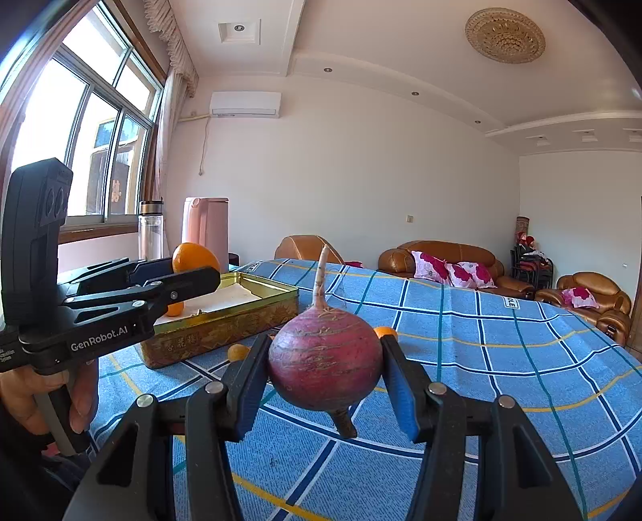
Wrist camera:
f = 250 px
Input: Give a pixel on the purple-red radish, and its distance along the optical axis in metres. Answer "null" if you can't see it.
Output: (325, 361), 0.09 metres
